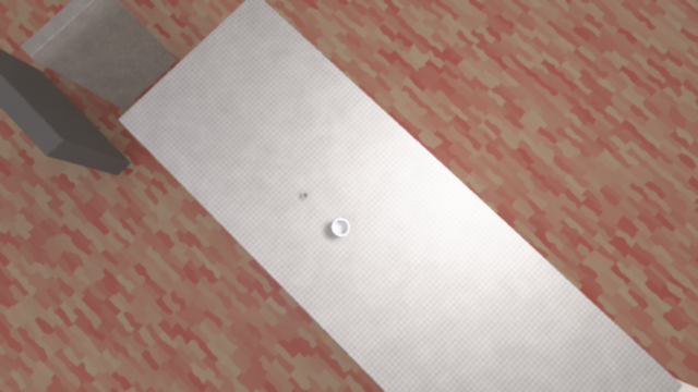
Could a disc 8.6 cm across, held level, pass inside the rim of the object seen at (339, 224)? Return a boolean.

false

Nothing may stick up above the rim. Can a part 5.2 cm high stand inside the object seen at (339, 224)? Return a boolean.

false

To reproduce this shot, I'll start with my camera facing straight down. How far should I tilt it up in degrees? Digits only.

7

